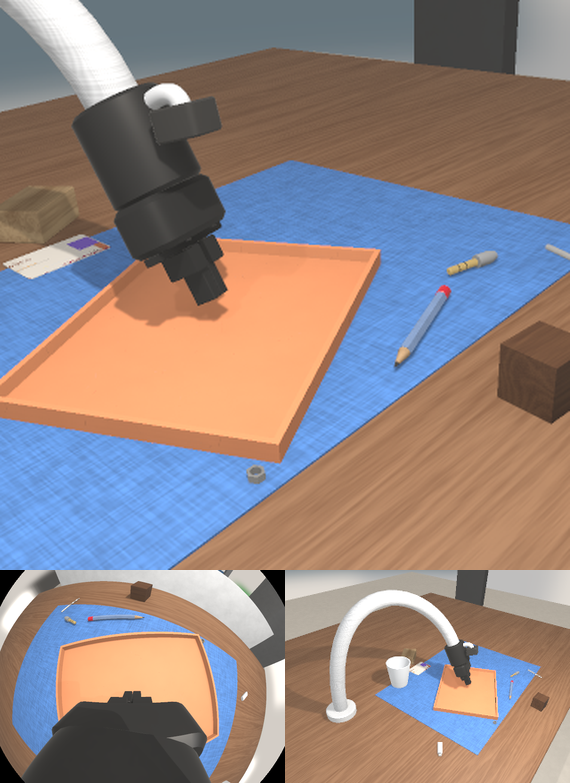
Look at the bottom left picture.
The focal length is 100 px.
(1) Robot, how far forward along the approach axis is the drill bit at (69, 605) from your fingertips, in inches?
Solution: 4.2 in
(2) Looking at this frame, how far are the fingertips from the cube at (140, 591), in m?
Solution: 0.223 m
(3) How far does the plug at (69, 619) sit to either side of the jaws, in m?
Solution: 0.149 m left
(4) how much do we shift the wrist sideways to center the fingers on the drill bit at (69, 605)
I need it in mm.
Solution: 188 mm left
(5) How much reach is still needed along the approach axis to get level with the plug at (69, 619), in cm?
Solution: 7.1 cm
